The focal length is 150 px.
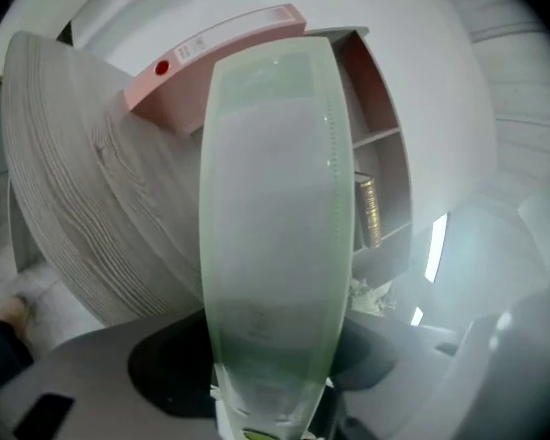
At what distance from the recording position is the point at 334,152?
0.065m

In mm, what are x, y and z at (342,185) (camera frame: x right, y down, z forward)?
(30, -16, 66)

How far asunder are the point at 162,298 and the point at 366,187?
431mm

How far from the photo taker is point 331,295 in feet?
0.214

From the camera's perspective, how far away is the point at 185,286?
0.517 feet

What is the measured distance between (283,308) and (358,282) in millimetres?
537

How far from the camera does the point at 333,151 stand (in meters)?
0.065

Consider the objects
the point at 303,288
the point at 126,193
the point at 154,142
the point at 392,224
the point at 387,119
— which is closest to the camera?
the point at 303,288

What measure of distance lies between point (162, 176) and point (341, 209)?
10.17 inches

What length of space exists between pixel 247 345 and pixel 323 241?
71 mm

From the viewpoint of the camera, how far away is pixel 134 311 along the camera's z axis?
0.275ft

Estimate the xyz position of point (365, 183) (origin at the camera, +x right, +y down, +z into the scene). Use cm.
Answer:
(21.6, -9.0, 33.7)

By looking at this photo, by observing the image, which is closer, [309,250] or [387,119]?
[309,250]

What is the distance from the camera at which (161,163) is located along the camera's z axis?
0.213 metres

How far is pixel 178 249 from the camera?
176 millimetres

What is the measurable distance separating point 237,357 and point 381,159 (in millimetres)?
631

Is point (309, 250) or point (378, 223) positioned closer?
point (309, 250)

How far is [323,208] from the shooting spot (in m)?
0.067

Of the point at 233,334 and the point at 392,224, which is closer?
the point at 233,334

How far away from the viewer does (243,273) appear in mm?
69

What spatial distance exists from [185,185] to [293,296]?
0.288 meters

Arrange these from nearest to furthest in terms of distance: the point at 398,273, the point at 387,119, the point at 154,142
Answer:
the point at 154,142 < the point at 387,119 < the point at 398,273

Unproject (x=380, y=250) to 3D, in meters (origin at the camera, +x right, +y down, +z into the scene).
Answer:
(0.495, 0.135, 0.630)
